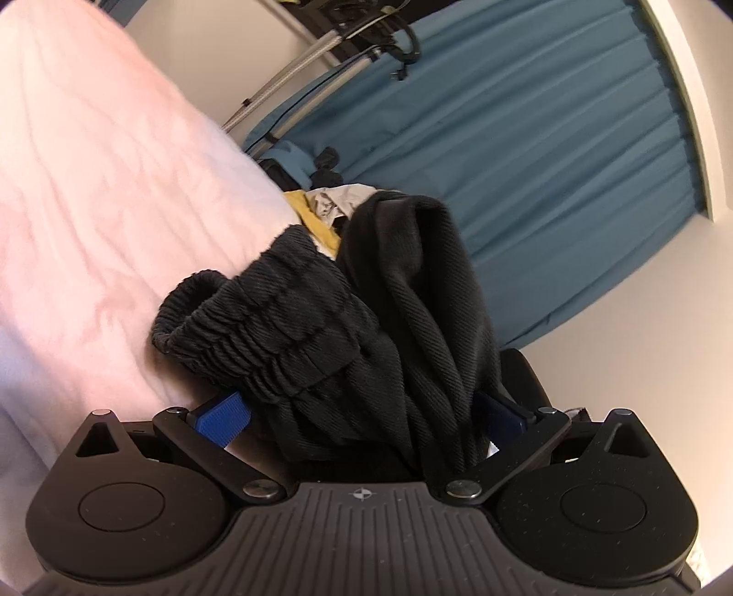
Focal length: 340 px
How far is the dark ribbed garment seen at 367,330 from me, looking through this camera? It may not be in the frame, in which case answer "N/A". 0.126 meters
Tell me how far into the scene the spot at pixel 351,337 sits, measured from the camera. 0.124 meters
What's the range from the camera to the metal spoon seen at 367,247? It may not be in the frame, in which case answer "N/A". N/A
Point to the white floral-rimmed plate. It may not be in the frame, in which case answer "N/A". N/A
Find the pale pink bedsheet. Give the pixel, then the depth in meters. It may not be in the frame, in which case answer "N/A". 101,220, 0.161 meters
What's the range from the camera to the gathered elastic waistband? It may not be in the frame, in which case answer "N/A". 0.124 meters
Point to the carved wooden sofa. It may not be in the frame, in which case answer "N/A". N/A
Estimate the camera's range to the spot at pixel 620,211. 1.427 meters
